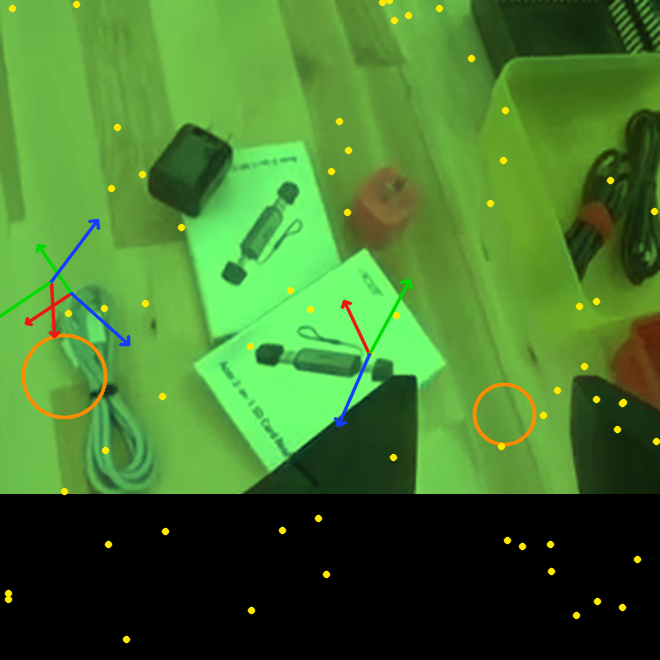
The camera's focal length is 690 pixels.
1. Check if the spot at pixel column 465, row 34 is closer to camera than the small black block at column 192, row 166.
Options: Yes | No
No
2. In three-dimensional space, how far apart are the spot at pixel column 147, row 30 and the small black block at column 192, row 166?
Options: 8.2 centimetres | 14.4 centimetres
14.4 centimetres
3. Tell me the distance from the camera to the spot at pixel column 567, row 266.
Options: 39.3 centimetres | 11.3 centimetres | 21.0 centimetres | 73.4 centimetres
39.3 centimetres
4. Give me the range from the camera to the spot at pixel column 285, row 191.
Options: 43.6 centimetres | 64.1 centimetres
43.6 centimetres
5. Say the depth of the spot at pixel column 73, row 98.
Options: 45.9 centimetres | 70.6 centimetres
45.9 centimetres
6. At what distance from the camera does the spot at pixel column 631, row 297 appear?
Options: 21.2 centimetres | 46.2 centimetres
46.2 centimetres
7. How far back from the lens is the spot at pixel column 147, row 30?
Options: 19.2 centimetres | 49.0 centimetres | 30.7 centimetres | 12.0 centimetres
49.0 centimetres
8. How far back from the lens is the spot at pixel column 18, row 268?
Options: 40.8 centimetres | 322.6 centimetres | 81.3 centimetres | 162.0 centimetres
40.8 centimetres
